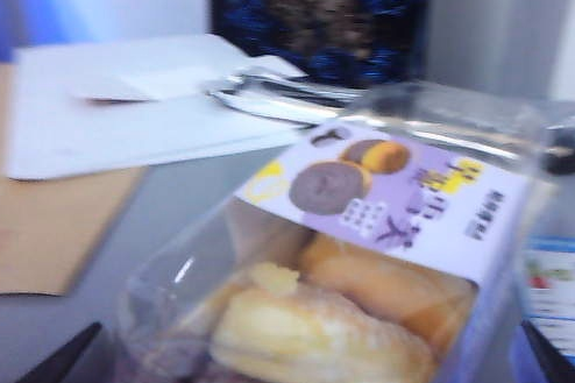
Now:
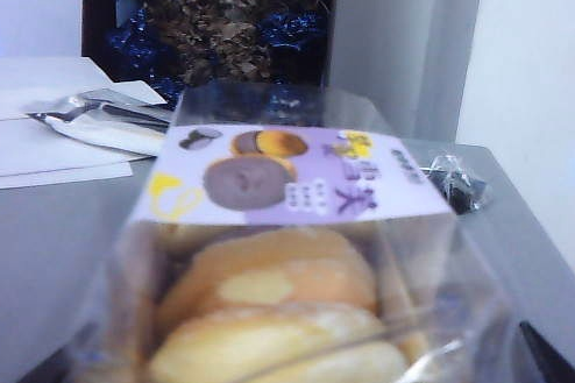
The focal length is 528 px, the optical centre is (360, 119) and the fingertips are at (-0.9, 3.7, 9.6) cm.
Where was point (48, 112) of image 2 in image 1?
[216, 89]
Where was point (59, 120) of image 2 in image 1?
[229, 95]
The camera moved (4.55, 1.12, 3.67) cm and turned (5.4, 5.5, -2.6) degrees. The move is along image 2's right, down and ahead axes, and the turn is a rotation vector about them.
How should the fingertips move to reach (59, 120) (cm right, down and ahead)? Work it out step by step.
In image 1: (229, 95)
Lens distortion: small
Without the rotation = (229, 95) rotated by (-5.4, -5.5, 2.6) degrees = (174, 138)
Shift in x = 174 - 59 = 115 px
Pixels from centre = 174 - 360 = -186 px
Depth = (focal length * move right - pixels from centre * move ahead) / shift = (528 * 4.55 - (-186) * 3.67) / 115 = (2402.4 - (-682.62)) / 115 = 3085.02 / 115 = 26.8 cm
Right of the camera: about -15.1 cm
Down from the camera: about 0.1 cm
Offset = (right, down, depth) - fingertips = (-15.1, 0.1, 26.8) - (-0.9, 3.7, 9.6) = (-14.2, -3.6, 17.2) cm
Between the fingers? no
